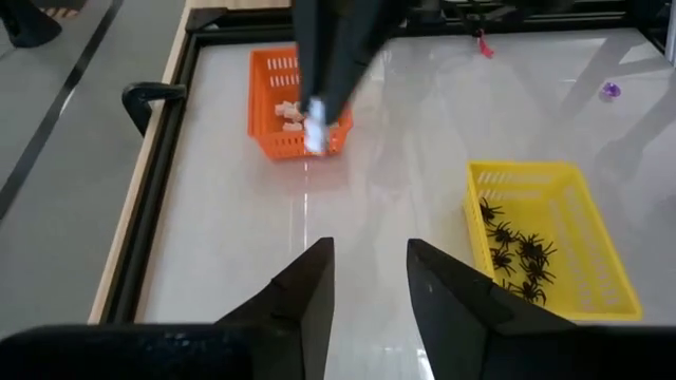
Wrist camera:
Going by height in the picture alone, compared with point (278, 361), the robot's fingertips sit higher.
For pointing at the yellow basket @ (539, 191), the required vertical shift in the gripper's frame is down.
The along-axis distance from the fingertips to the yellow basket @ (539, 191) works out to 24.7 cm.
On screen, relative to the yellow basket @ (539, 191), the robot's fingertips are lower.
